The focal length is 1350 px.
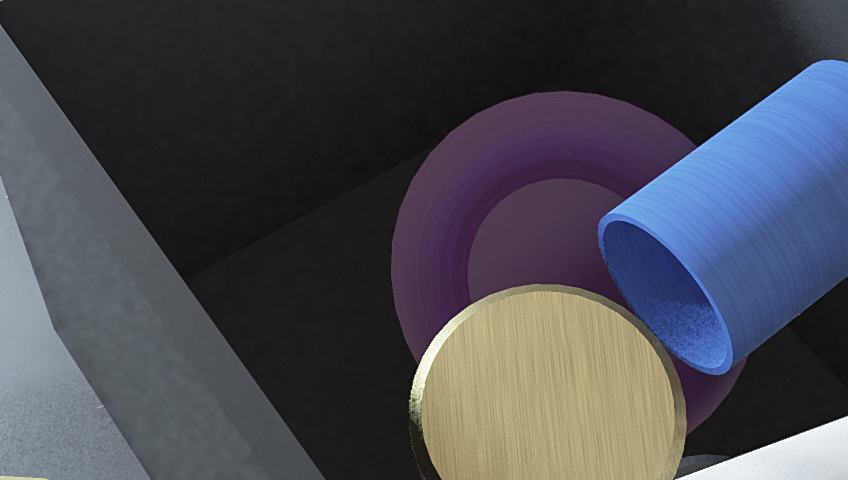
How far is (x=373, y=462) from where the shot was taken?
598mm

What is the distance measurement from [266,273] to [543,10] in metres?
0.19

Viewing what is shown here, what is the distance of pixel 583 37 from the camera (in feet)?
2.23

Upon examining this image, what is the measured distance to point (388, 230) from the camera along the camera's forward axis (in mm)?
667

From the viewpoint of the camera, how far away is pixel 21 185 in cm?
49.2

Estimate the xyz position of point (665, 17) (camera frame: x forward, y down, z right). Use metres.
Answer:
(0.613, -0.101, 0.109)

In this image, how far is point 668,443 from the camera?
406 mm

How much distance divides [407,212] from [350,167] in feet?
0.43

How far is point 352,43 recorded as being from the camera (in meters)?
0.59

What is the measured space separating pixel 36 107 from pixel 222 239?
0.723ft

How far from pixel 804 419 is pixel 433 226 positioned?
0.684 feet

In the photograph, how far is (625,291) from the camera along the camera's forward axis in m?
0.51

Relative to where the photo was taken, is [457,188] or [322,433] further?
[322,433]

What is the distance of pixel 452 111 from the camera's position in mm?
683

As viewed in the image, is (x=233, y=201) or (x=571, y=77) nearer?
(x=233, y=201)

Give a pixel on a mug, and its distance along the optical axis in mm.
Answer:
(740, 226), 451 mm

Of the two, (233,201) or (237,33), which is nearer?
(237,33)

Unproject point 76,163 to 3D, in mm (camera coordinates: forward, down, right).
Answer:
(413, -23, -106)
